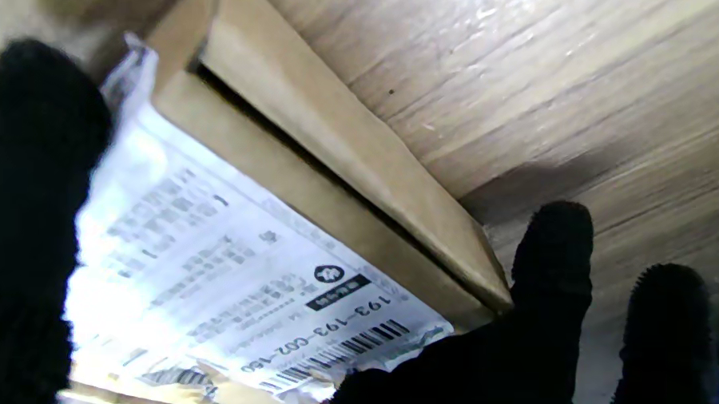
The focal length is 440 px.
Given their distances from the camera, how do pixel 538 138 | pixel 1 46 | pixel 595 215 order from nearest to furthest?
pixel 1 46
pixel 538 138
pixel 595 215

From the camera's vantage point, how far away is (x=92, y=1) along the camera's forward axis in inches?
3.37

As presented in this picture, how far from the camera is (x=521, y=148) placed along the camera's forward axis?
0.386ft

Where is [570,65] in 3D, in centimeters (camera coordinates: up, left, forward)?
(3.2, -5.0, 10.1)

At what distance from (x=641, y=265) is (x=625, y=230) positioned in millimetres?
29

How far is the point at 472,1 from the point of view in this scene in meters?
0.090

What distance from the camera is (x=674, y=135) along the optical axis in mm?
119

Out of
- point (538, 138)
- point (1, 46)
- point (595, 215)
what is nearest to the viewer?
point (1, 46)

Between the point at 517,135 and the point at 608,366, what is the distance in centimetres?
18.6

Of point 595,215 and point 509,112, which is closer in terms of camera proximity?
point 509,112

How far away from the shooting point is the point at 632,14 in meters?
0.094

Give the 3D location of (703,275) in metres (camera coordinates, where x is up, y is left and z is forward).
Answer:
(-0.031, -0.148, 0.174)

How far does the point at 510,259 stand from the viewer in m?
0.153

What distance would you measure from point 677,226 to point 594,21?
0.312 feet

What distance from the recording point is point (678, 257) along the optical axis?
0.163 metres

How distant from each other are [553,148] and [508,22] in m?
0.040

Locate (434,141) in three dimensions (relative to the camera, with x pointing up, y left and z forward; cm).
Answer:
(1.6, -2.0, 11.4)

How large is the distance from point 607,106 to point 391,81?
0.190 ft

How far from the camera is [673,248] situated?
0.158m

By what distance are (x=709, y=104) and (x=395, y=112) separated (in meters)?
0.086

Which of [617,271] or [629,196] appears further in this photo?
[617,271]

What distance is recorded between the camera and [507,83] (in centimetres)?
10.4

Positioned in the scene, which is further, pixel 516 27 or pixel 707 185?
pixel 707 185
